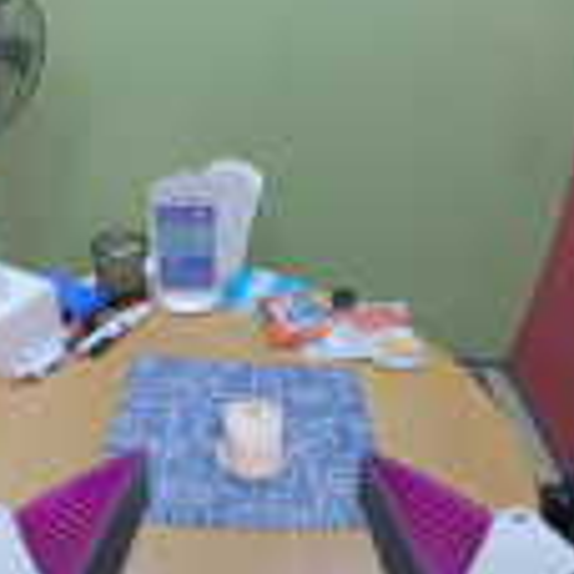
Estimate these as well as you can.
Camera distance of the spot at pixel (x=2, y=208)? Use meters. Number only.
1.34
Distance, the spot at pixel (x=536, y=339) to the spot at pixel (x=62, y=98)? Use meters. Number only.
2.02
The spot at pixel (x=83, y=440) — depth? Use meters. Number only.
0.43
Which has the larger depth value, the spot at pixel (x=203, y=153) or the spot at pixel (x=239, y=450)?
spot at pixel (x=203, y=153)
Tell me the distance between the spot at pixel (x=203, y=153) and the spot at pixel (x=450, y=183). Use meters. Number only.
0.85
